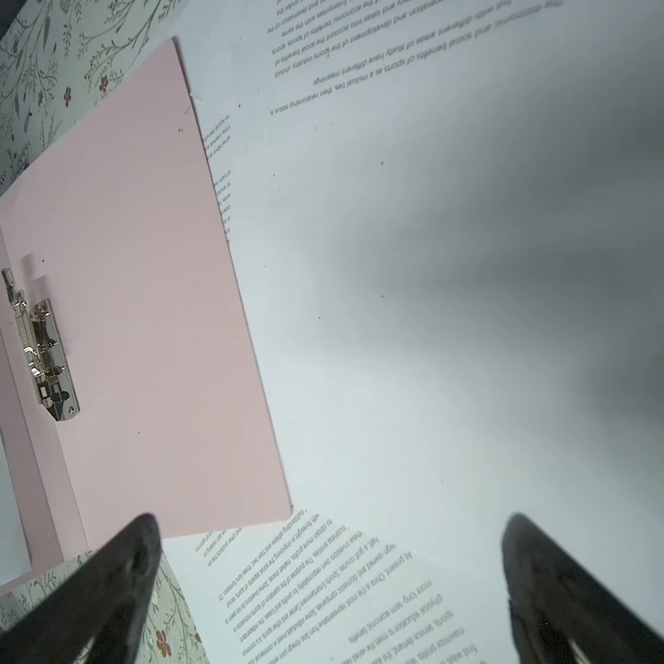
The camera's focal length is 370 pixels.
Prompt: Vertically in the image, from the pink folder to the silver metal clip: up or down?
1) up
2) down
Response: 2

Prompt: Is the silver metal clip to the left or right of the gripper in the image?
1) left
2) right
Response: 1

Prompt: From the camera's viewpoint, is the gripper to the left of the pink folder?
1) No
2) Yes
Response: 1

